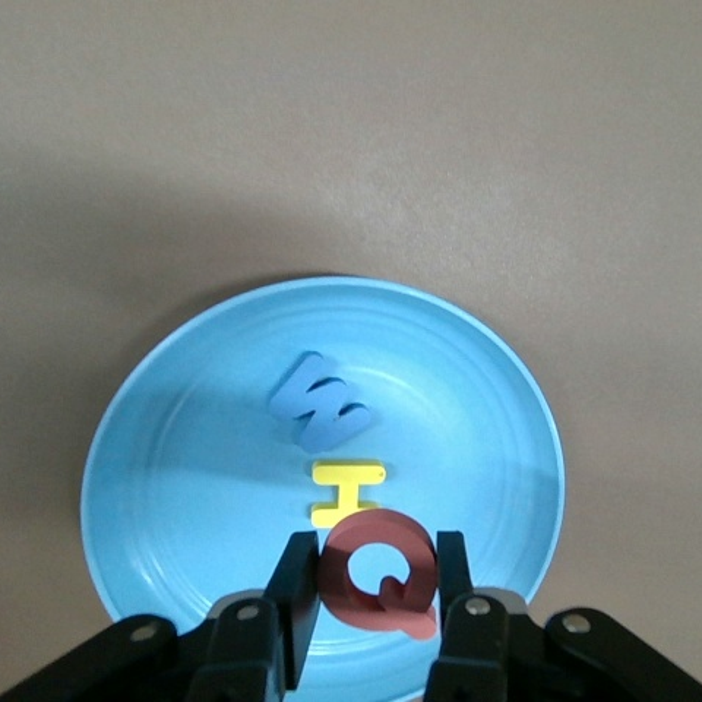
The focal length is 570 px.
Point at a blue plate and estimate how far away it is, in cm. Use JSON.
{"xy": [198, 483], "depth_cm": 24.0}
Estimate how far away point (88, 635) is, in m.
0.250
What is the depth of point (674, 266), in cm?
26.5
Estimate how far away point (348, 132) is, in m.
0.228
